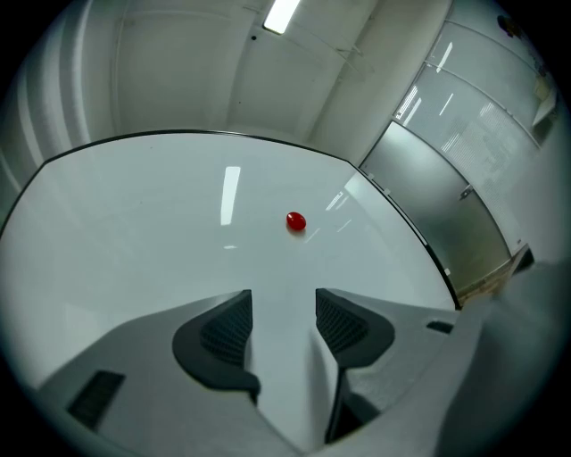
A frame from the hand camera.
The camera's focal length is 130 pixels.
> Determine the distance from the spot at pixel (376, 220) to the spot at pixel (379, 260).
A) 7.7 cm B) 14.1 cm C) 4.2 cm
B
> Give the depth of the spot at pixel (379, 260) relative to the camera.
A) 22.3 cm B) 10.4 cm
A
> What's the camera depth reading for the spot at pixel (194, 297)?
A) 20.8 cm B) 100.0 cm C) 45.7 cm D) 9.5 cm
D
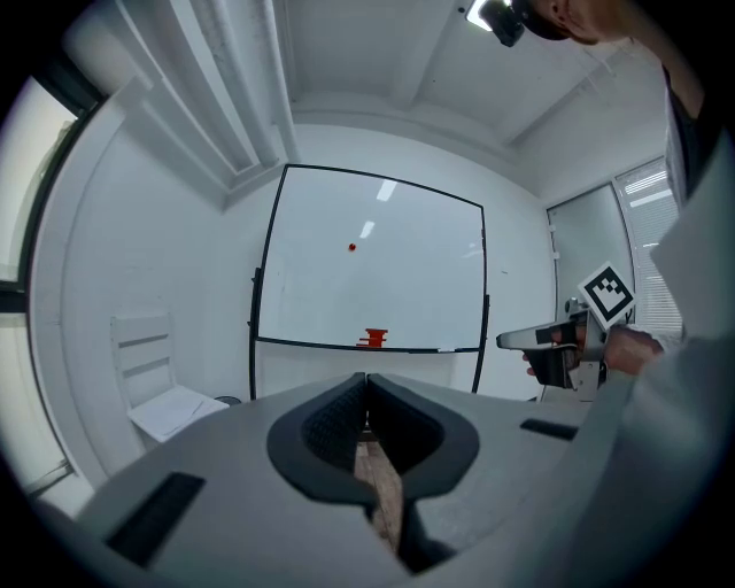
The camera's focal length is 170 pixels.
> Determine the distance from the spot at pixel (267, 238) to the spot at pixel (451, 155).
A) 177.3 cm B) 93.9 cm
A
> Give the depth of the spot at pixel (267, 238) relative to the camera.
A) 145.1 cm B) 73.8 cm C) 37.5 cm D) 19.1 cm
B
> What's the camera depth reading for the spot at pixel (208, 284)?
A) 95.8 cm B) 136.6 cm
A
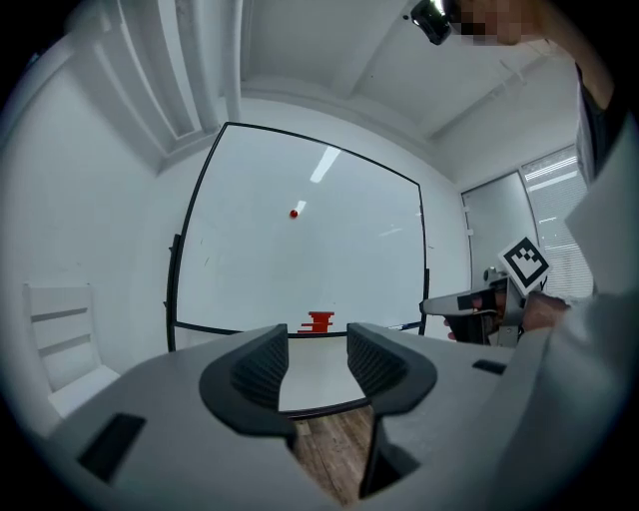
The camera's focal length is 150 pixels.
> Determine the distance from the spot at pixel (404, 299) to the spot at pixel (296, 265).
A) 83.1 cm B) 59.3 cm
B
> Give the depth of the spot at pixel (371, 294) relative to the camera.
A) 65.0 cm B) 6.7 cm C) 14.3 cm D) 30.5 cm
A
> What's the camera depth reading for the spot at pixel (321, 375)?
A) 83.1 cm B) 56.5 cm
A
